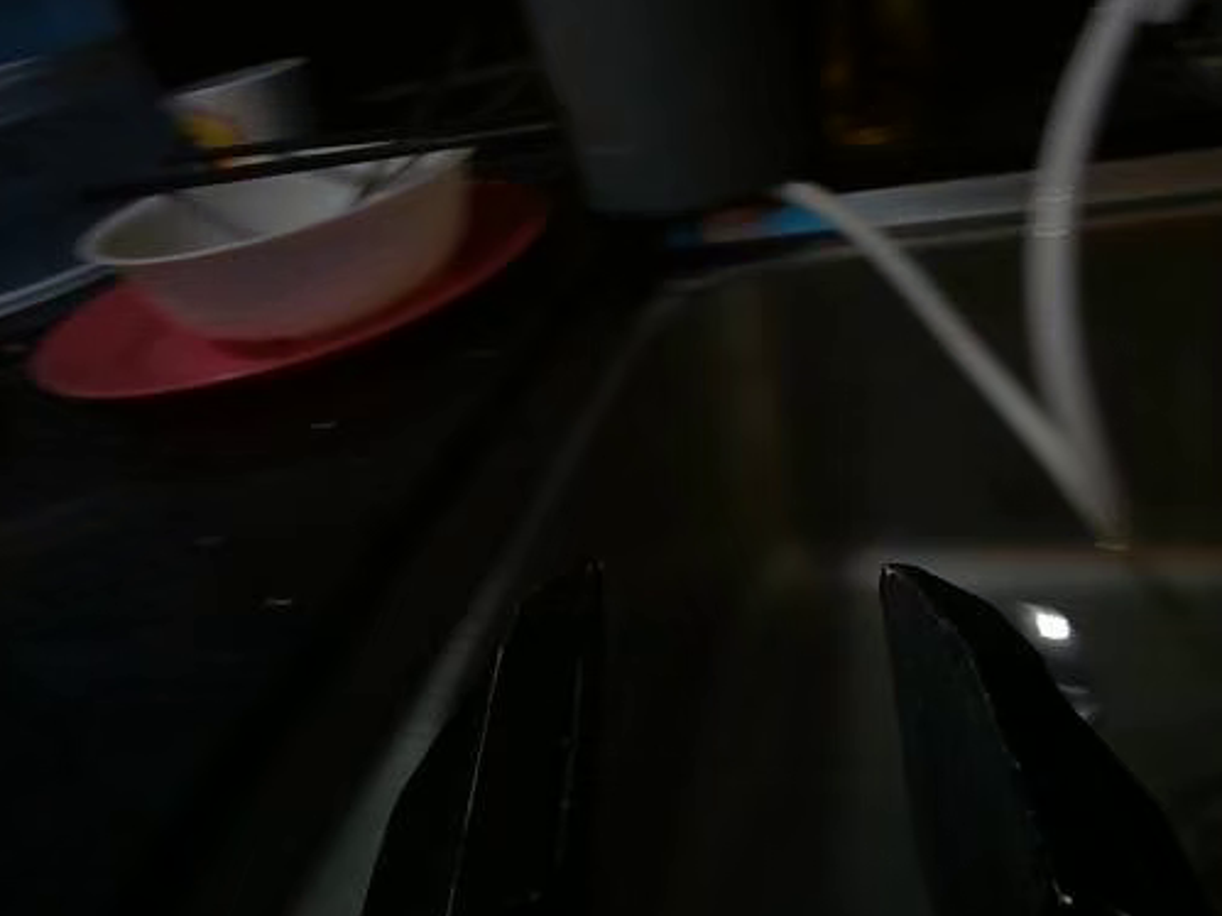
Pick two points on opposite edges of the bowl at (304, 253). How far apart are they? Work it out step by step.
Physical size ≈ 12.7 cm
Opposite edges: (125, 280), (465, 230)
Size in the image = sqrt((465 - 125)^2 + (280 - 230)^2) = 344 px
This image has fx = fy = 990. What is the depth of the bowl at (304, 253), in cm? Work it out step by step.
Distance = focal length * physical size / size in the image = 990 * 12.7 / 344 = 36.5 cm
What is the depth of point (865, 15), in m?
0.448
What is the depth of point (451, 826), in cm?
6.9
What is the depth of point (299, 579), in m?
0.256
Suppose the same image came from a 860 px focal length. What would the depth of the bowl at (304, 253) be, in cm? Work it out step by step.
Distance = focal length * physical size / size in the image = 860 * 12.7 / 344 = 31.8 cm
